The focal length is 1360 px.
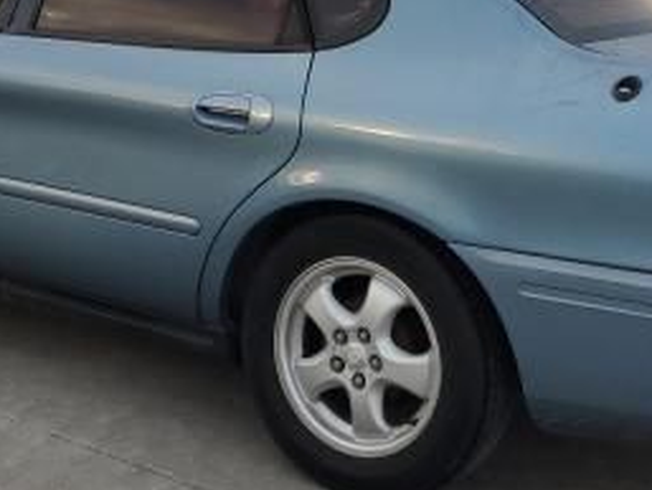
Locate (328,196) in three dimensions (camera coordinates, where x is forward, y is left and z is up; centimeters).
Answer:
(305, -1, 11)

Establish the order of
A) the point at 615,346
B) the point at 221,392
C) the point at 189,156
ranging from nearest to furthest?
the point at 615,346 < the point at 189,156 < the point at 221,392

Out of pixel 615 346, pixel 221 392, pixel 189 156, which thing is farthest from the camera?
pixel 221 392

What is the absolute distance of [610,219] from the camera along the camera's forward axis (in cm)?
274

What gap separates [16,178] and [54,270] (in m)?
0.26

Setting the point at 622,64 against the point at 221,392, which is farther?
the point at 221,392

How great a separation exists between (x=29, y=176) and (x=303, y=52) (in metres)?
0.89

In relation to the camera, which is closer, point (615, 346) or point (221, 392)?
point (615, 346)

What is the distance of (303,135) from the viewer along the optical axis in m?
3.09

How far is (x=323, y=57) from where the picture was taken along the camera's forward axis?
3.14 meters

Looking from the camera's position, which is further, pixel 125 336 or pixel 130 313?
pixel 125 336

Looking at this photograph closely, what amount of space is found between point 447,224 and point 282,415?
0.71 meters

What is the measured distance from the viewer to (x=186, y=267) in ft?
11.0

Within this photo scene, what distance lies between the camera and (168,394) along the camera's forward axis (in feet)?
12.7

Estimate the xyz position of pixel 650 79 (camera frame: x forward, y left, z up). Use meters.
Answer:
(2.79, -0.67, 0.34)

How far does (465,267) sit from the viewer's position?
2.93 m

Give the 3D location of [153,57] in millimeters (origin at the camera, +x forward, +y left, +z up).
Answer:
(3392, 432, 471)

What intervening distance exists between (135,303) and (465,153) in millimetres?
1072

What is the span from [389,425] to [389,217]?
0.51m

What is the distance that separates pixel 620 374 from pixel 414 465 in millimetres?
542

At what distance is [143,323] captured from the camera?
3552 millimetres

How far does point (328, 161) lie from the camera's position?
10.00 feet

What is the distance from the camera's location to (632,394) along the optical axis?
281 cm
